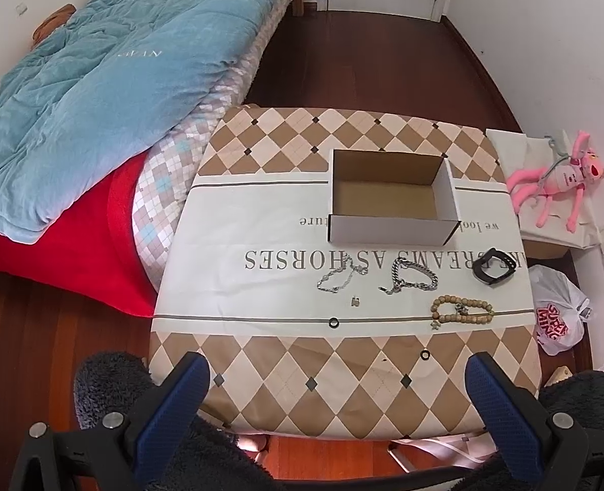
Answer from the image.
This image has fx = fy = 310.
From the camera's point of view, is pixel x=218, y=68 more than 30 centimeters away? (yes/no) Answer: yes
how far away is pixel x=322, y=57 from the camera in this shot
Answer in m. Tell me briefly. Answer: In this image, the depth of pixel x=322, y=57 is roughly 1.487 meters.
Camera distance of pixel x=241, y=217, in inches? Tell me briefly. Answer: The z-distance from the camera to pixel x=241, y=217 is 19.0 inches.
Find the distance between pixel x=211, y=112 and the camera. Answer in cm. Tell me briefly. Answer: Pixel x=211, y=112 lies at roughly 61.0 centimeters from the camera.
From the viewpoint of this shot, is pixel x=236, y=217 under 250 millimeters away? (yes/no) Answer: no
